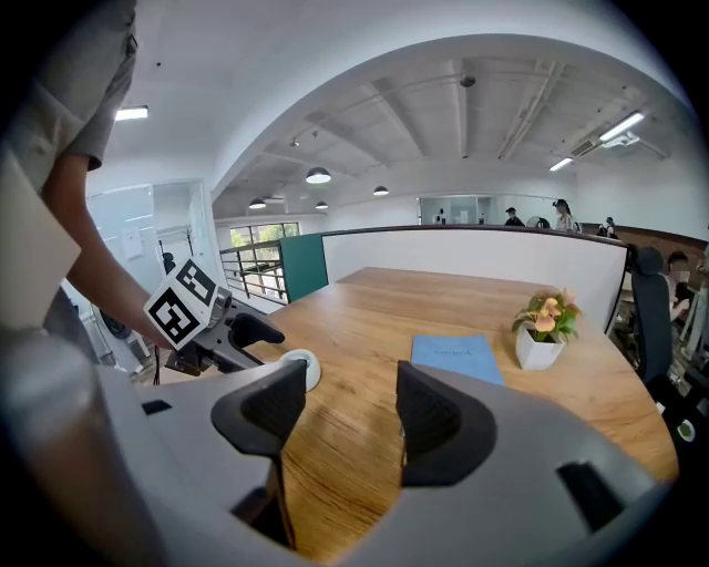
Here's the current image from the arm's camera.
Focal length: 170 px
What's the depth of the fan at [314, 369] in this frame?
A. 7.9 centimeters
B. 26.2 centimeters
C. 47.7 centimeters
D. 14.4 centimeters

B

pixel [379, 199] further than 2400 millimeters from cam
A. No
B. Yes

B

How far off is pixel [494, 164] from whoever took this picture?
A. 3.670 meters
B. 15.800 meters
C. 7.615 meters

A

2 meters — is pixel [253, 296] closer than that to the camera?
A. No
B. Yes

A

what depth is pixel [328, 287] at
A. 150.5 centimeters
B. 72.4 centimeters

B

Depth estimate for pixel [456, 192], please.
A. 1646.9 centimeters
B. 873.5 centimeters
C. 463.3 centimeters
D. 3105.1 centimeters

C

